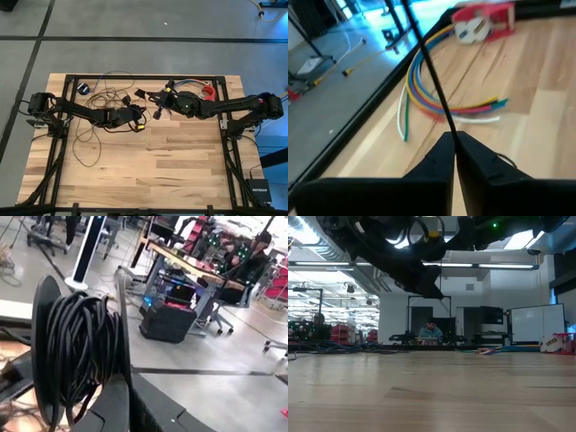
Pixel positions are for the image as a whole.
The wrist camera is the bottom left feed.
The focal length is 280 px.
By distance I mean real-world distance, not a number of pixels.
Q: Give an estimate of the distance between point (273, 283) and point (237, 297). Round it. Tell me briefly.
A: About 2.1 m apart.
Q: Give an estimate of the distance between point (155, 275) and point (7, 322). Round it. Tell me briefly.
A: About 3.2 m apart.
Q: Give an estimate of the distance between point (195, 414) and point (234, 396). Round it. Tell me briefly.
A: About 0.7 m apart.
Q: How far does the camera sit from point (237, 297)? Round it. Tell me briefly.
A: Its depth is about 3.6 m.
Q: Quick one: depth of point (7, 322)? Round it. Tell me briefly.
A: About 0.6 m from the camera.
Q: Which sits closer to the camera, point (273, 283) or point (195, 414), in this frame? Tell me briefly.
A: Point (195, 414) is nearer.
